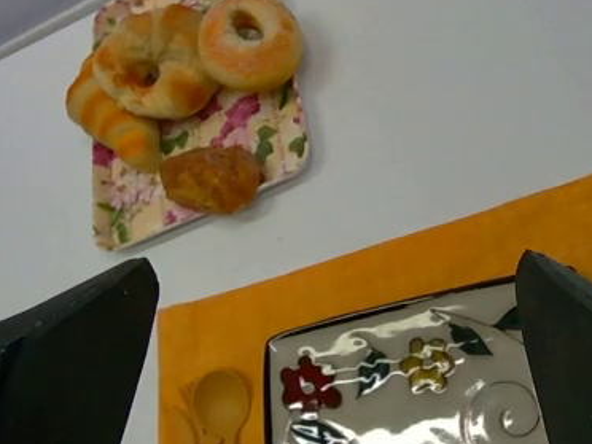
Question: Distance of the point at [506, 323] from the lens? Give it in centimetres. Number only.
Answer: 36.5

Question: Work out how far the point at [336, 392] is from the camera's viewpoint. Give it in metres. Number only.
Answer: 0.403

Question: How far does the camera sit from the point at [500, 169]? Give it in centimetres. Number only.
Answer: 41.5

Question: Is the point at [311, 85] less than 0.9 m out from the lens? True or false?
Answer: true

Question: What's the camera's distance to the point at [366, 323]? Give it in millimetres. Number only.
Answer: 407

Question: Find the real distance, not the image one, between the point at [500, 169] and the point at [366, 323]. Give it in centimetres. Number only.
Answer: 13.7

